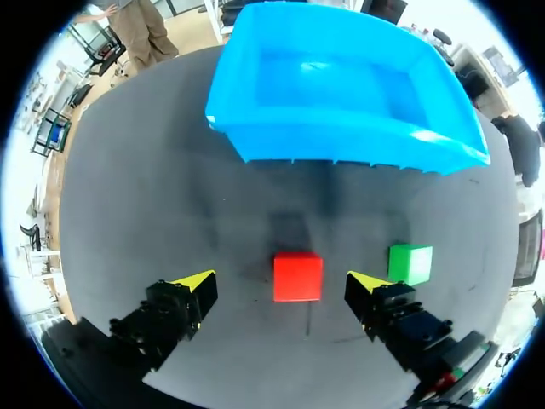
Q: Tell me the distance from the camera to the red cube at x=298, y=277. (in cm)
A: 10.5 cm
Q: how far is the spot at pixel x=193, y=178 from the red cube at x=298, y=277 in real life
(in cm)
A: 11.5 cm
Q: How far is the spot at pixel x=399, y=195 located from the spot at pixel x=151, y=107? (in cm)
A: 28.8 cm
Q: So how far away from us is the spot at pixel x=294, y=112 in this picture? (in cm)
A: 6.9 cm
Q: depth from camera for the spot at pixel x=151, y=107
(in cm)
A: 15.0 cm
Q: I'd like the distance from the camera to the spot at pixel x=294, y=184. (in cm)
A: 13.8 cm
